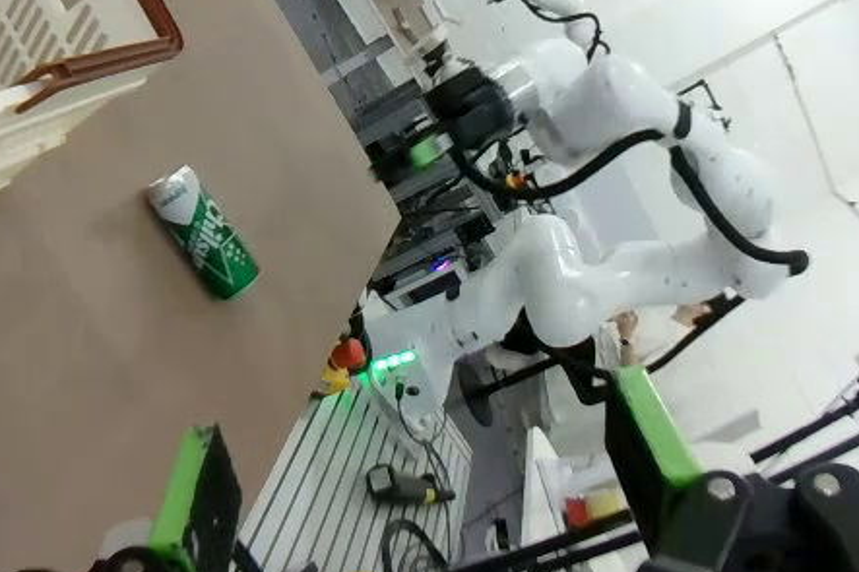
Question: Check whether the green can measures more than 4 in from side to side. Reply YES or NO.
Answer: NO

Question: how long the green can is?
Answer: 5.3 in

